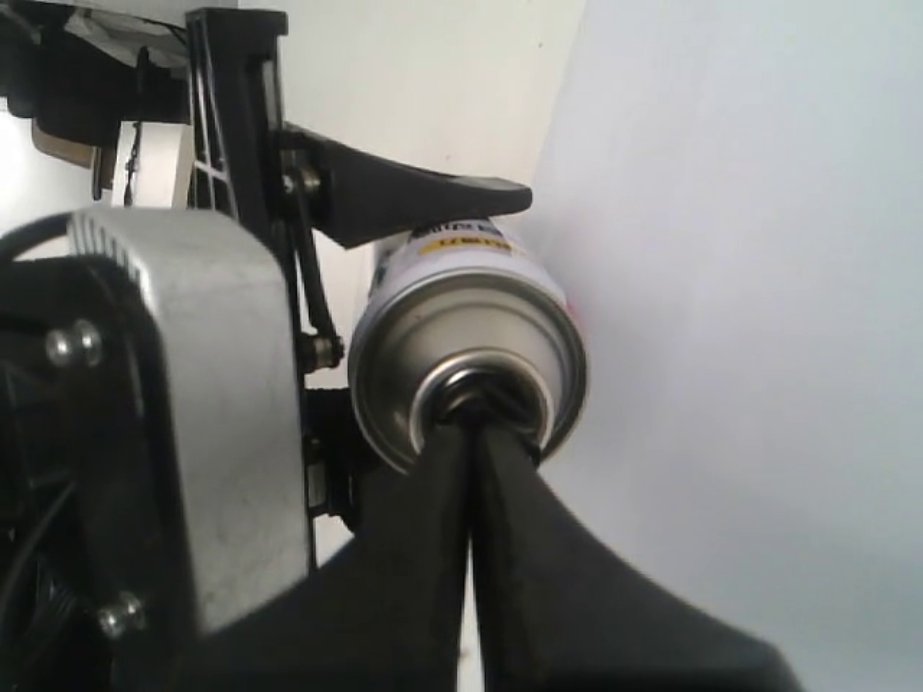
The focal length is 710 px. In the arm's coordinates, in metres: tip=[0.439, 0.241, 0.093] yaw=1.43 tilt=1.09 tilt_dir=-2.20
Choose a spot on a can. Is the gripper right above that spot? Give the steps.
Can: pixel (466, 317)
Going straight down, the gripper lands at: (469, 515)
Offset right in the picture ≈ -0.023 m
Offset up in the picture ≈ 0.035 m
Picture right, in the arm's axes = (cos(yaw), sin(yaw)) = (cos(1.43), sin(1.43)) = (0.140, 0.990)
Picture up, in the arm's axes = (-sin(yaw), cos(yaw)) = (-0.990, 0.140)
Move = offset right · picture right + offset up · picture up = -0.023 · (0.140, 0.990) + 0.035 · (-0.990, 0.140) = (-0.038, -0.018) m
Target = tip + move = (0.439, 0.241) + (-0.038, -0.018) = (0.401, 0.223) m
Distance to move = √((-0.038)² + (-0.018)²) = 0.042 m
Lined up (within 0.02 m)? 0.042 ≥ 0.02, so no
